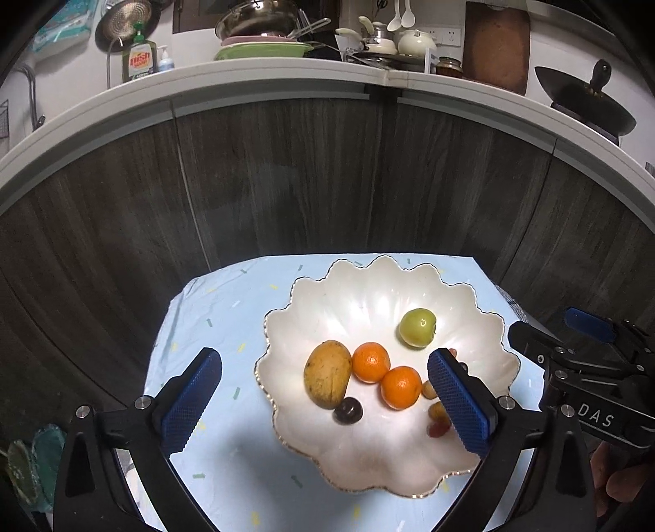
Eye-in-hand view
[request] At what distance from the camera does the white scalloped dish seen at (470, 327) appear? Answer in centimeters. Use a full sentence.
[reply] The estimated depth of the white scalloped dish seen at (470, 327) from the camera is 28.3 centimetres.
[request] how far apart the spot at pixel (263, 439) and the white scalloped dish seen at (470, 327)
Answer in centimeters. Use a full sentence.
[reply] As the crow flies, the spot at pixel (263, 439) to the white scalloped dish seen at (470, 327) is 28.2 centimetres.
[request] How far apart, point to point, are the dark round fruit seen at (348, 411) and the blue cloth seen at (213, 311)? Answer in centimeters. Use a full sentence.
[reply] The 3D distance between the dark round fruit seen at (348, 411) and the blue cloth seen at (213, 311) comes to 23.5 centimetres.
[request] The yellow mango seen at (327, 374) vs the green apple seen at (416, 327): is the first one farther from the camera? Write 1 for yes and 0 for no.
[reply] 0
